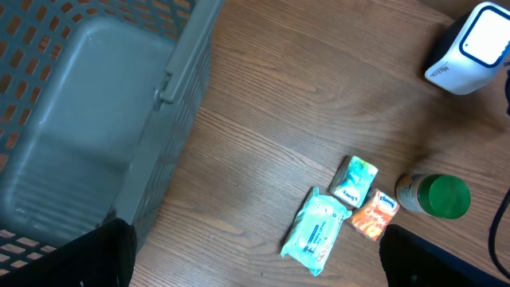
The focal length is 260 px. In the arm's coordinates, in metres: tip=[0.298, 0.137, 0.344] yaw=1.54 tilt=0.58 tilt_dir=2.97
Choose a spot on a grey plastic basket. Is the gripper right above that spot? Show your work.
Grey plastic basket: at (105, 59)
Spot straight below the gripper: (237, 188)
Offset right in the image ≈ -0.221 m
Offset up in the image ≈ 0.210 m
Image right, in the arm's axes = (cos(yaw), sin(yaw)) = (cos(1.54), sin(1.54)) = (0.031, 1.000)
Image up, in the arm's axes = (-sin(yaw), cos(yaw)) = (-1.000, 0.031)
Move = offset right × image right + offset up × image up = -0.221 × (0.031, 1.000) + 0.210 × (-1.000, 0.031) = (-0.217, -0.214) m
Target = tip + move = (0.298, 0.137) + (-0.217, -0.214) = (0.081, -0.077) m
Length of the move = √((-0.217)² + (-0.214)²) = 0.305 m
Lined up (within 0.02 m)? 0.305 ≥ 0.02, so no
